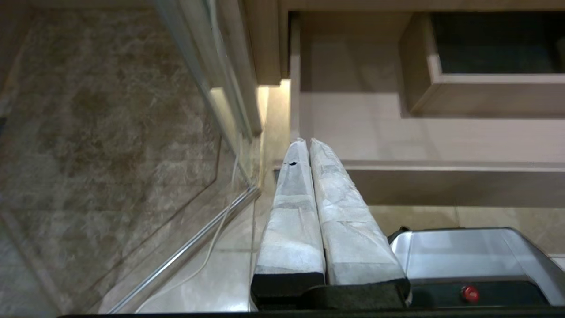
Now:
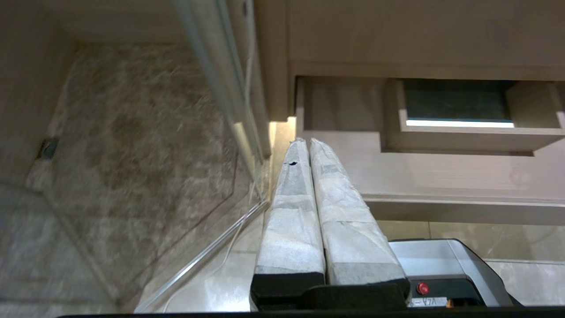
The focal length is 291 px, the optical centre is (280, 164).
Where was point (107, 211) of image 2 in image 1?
[61, 204]
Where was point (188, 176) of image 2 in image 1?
[162, 159]
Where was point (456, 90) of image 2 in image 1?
[490, 44]
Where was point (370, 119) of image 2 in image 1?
[385, 78]
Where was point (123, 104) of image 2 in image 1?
[87, 77]
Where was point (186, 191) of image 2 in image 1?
[160, 178]
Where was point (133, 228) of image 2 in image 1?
[94, 223]
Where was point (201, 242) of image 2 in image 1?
[176, 239]
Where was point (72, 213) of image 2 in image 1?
[18, 206]
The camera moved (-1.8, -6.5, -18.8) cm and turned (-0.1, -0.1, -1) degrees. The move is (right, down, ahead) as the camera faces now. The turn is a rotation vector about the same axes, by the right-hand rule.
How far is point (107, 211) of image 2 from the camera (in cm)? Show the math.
Same point in image 1: (61, 204)
Lens distortion: small
Corrected for the turn = (61, 204) rotated by (0.1, 0.1, 1) degrees = (61, 200)
Disparity in x = 61 - 107 = -46 px
Pixels from centre = 61 - 280 = -219 px
Depth = (focal length * move right - pixels from centre * move ahead) / disparity = (291 * (-1.8) - (-219) * (-18.8)) / (-46) = (-523.8 - 4117.2) / (-46) = -4641 / (-46) = 100.9 cm
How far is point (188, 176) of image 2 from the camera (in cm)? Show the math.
Same point in image 1: (162, 159)
Lens distortion: small
Corrected for the turn = (162, 159) rotated by (0.1, 0.1, 1) degrees = (163, 156)
Disparity in x = 163 - 188 = -25 px
Pixels from centre = 163 - 280 = -117 px
Depth = (focal length * move right - pixels from centre * move ahead) / disparity = (291 * (-1.8) - (-117) * (-18.8)) / (-25) = (-523.8 - 2199.6) / (-25) = -2723.4 / (-25) = 108.9 cm
